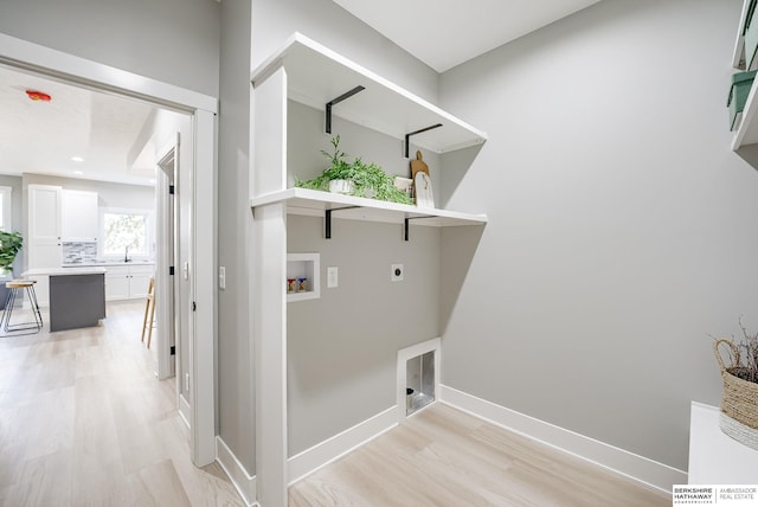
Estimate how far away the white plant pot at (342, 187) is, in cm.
161.2
